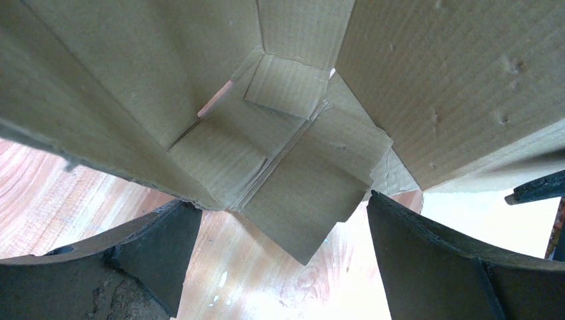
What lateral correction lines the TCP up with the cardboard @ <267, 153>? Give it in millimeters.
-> 10 mm to the left
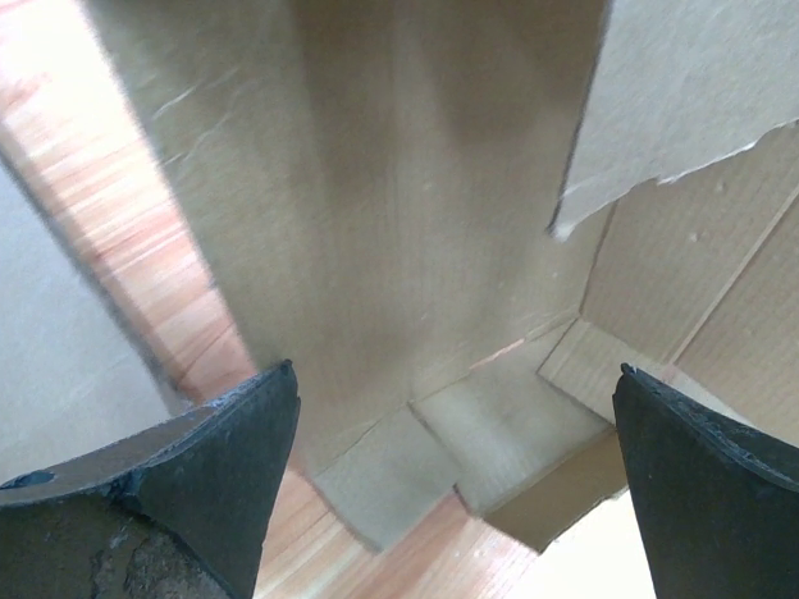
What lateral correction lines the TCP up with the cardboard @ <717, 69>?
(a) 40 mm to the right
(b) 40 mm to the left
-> a
